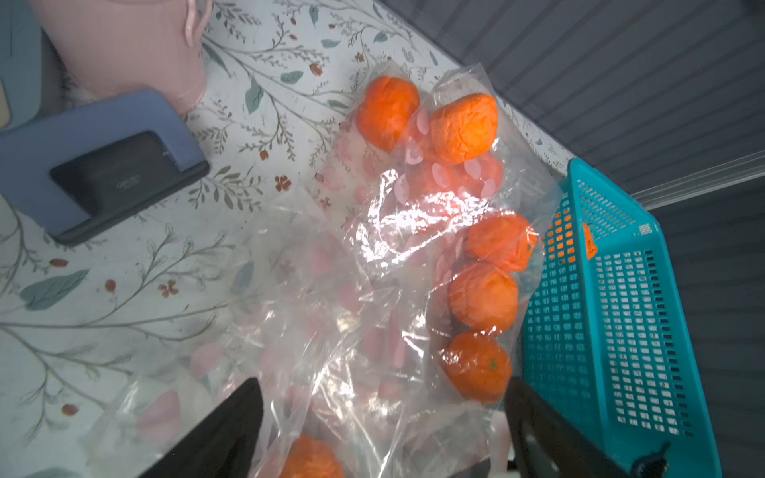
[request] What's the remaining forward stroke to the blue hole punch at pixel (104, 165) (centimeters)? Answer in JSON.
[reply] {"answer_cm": 12.8}
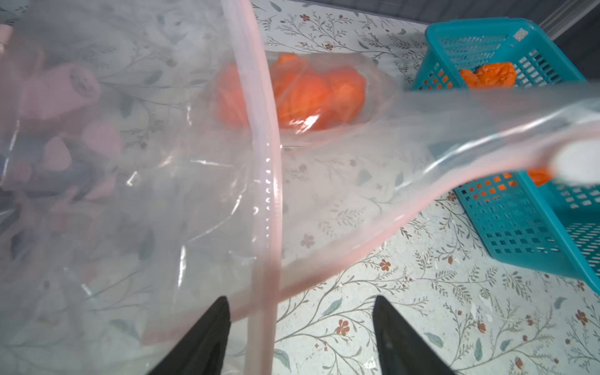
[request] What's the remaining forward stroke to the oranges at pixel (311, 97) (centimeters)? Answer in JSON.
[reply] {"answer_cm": 13.9}
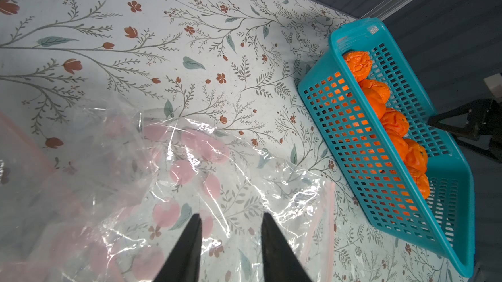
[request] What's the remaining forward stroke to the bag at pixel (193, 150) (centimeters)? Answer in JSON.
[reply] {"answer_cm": 12.4}
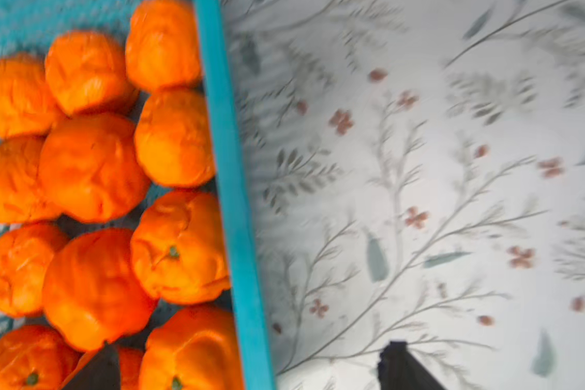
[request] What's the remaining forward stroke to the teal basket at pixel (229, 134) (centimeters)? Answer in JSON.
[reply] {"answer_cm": 9.6}
